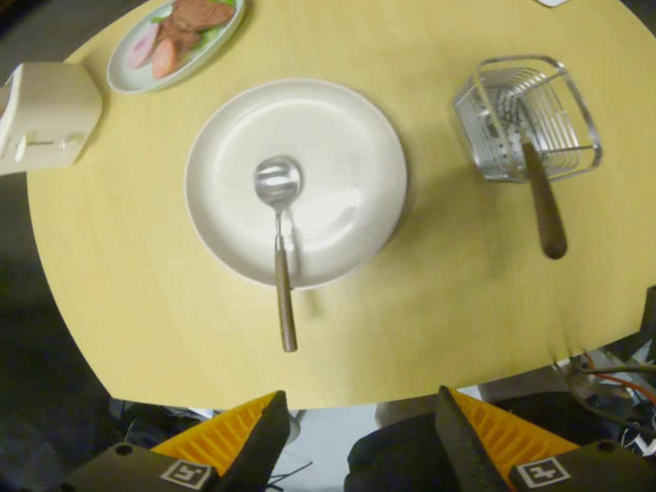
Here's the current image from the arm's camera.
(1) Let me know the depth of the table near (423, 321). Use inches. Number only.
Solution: 11.6
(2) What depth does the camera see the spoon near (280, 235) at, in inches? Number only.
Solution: 10.6
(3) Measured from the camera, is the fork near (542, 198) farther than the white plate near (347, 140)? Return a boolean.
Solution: false
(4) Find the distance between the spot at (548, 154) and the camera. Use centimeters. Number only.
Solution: 23.1
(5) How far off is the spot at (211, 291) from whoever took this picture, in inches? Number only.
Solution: 12.9
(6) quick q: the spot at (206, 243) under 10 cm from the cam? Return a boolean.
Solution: false
